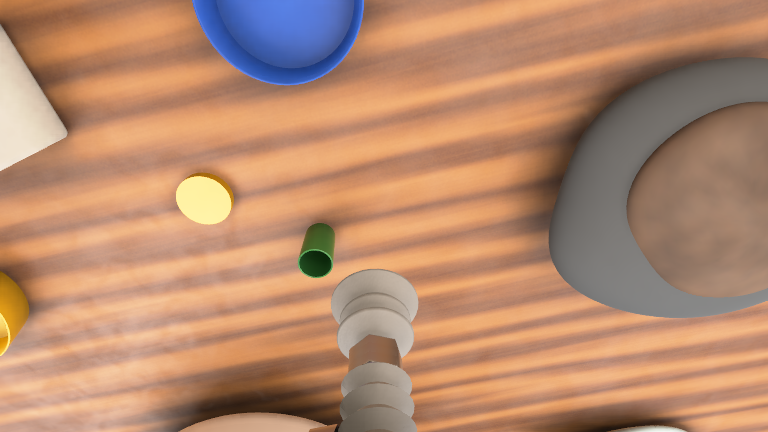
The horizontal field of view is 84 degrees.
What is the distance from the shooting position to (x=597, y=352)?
463mm

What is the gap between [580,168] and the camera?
30.8 cm

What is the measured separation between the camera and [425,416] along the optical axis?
504 mm

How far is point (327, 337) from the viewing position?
0.439m

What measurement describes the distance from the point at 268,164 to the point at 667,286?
313mm

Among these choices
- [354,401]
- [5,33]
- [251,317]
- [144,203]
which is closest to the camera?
[354,401]

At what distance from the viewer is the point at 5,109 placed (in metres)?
0.277

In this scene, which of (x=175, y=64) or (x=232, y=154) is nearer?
(x=175, y=64)

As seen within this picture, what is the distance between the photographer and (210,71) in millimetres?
311

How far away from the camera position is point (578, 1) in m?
0.297

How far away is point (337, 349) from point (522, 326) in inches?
7.60

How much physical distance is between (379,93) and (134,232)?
0.244m

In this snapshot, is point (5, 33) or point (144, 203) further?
point (144, 203)

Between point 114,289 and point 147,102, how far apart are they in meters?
0.189

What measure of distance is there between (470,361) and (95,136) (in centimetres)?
40.7

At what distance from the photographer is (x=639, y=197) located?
287mm

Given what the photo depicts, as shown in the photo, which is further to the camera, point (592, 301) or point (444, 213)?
point (592, 301)

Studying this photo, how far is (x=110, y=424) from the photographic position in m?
0.491

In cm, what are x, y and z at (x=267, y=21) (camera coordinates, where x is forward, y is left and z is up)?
(28.8, 7.8, 13.1)

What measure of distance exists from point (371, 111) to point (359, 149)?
0.105 ft

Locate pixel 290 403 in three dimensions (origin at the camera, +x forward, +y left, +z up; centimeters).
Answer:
(48.5, 10.6, -21.2)

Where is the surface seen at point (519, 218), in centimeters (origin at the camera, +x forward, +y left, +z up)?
(37.9, -12.0, -0.2)

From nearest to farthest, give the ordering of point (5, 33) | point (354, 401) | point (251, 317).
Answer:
point (354, 401) → point (5, 33) → point (251, 317)
